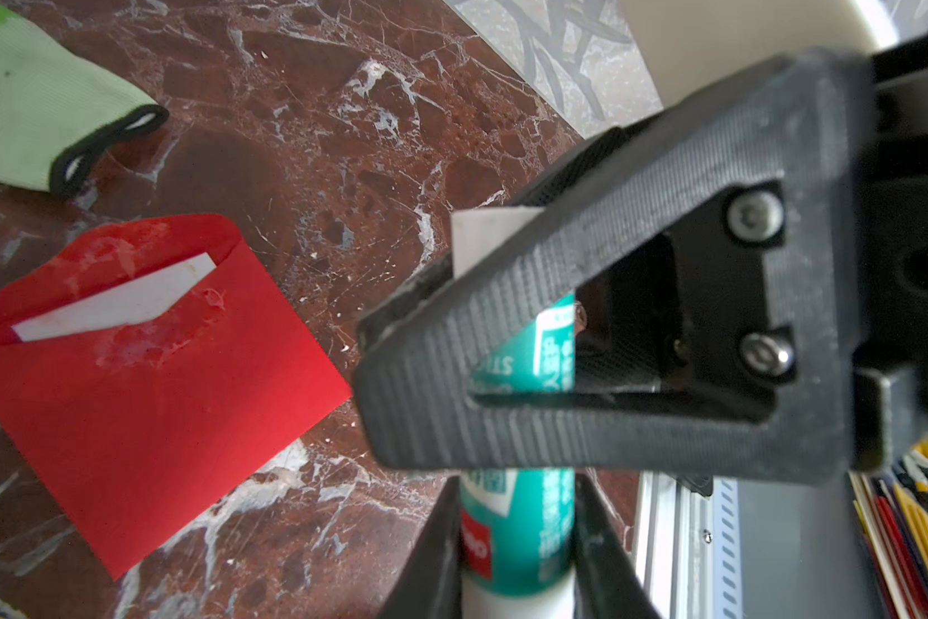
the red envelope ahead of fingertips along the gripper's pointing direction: 0.065m
